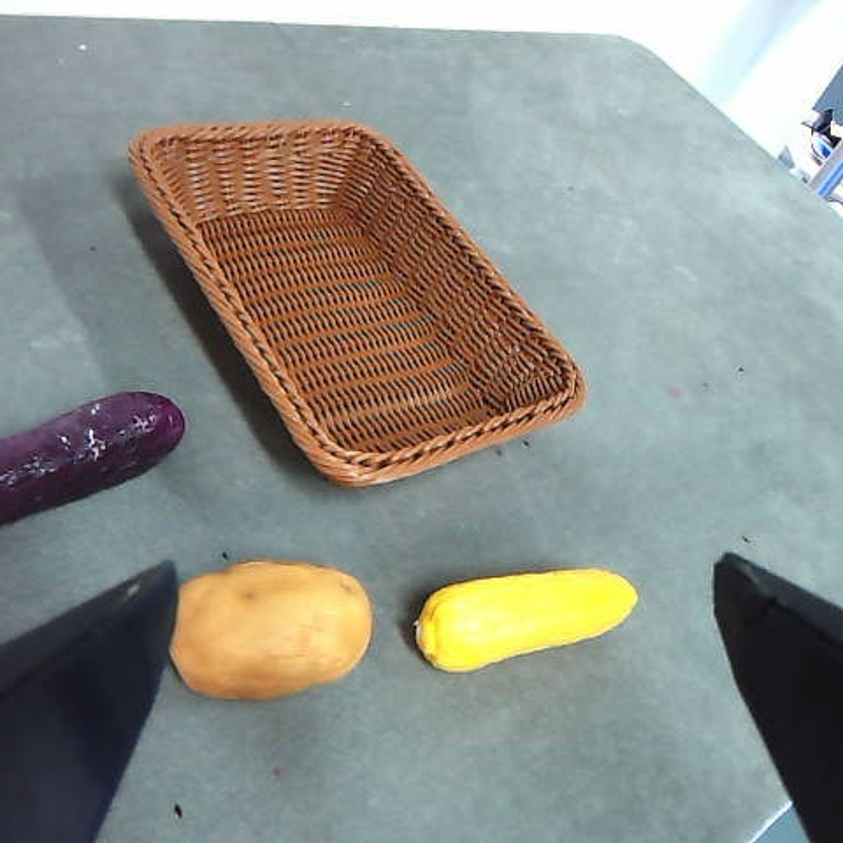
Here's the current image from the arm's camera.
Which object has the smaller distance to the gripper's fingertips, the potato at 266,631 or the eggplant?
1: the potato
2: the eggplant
1
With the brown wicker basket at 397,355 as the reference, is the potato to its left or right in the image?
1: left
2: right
1
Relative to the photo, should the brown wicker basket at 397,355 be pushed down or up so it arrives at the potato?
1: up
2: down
2
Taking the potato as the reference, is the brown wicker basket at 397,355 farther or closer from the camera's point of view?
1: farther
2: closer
1
